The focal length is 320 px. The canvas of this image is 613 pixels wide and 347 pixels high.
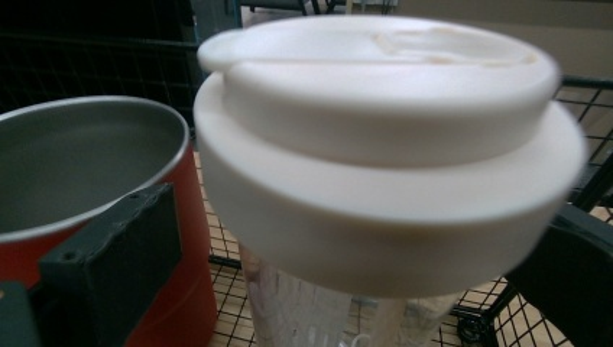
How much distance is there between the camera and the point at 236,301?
0.21 m

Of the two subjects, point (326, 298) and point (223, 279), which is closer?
point (326, 298)

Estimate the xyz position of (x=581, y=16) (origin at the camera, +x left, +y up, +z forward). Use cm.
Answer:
(-99.6, 56.5, 113.0)

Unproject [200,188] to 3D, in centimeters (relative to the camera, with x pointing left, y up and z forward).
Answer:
(4.4, -0.6, 13.0)

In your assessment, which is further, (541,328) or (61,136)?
(541,328)

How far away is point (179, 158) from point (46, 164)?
82 millimetres

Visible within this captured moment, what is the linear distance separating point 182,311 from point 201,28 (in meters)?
1.43

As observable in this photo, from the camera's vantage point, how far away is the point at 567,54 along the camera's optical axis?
121.5 cm

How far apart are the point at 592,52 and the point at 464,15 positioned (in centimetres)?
50.6

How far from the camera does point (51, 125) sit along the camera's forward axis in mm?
140

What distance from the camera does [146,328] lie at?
0.422 ft

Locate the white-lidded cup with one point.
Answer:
(383, 145)

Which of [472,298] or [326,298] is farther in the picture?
[472,298]

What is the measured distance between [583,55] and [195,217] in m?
1.62

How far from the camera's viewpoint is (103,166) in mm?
156

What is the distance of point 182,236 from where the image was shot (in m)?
0.12

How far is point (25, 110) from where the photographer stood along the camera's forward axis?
0.13 m

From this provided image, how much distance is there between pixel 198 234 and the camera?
13.1 centimetres
